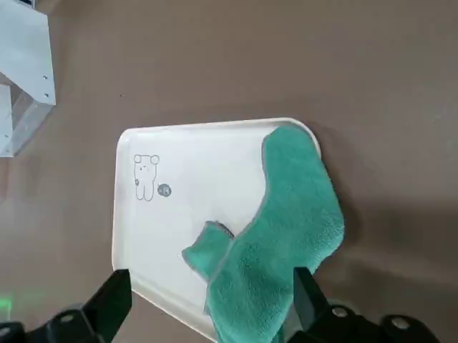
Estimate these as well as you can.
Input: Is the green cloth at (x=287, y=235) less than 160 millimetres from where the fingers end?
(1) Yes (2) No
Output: 1
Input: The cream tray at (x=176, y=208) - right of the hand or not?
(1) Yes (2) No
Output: 2
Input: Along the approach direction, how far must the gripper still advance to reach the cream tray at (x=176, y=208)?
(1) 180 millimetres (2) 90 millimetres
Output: 1
